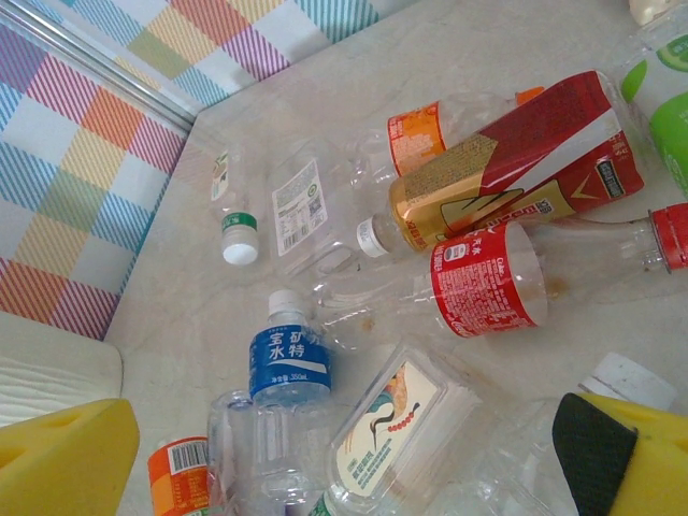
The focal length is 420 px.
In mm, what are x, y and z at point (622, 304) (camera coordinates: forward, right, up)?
(231, 157, -25)

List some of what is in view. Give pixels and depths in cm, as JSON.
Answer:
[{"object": "blue-labelled bottle", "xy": [288, 360], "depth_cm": 31.0}]

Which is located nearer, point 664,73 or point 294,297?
point 664,73

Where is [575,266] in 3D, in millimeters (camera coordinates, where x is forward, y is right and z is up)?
(249, 141, -4)

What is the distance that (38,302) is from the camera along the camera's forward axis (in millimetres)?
702

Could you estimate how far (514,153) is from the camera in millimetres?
237

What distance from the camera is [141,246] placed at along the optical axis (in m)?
0.831

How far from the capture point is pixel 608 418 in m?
0.075

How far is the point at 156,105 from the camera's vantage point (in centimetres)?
83.3

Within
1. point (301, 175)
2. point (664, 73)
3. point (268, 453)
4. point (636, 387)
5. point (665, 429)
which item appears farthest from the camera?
point (301, 175)

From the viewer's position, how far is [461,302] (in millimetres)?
235

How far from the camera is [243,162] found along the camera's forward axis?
0.518 metres

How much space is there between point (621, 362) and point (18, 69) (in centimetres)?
90.2

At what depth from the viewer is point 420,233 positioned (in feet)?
0.921

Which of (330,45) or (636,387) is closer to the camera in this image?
(636,387)

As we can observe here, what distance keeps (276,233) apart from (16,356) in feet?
1.148

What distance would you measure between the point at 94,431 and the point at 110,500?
1.7 cm

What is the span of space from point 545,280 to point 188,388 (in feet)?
1.313
